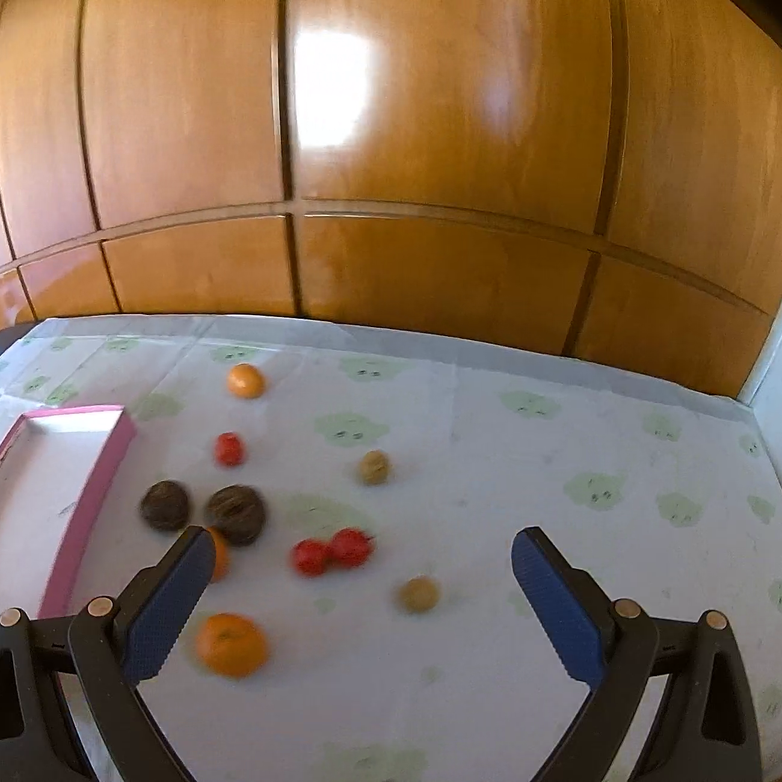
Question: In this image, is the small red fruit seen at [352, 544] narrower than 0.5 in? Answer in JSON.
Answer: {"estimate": false}

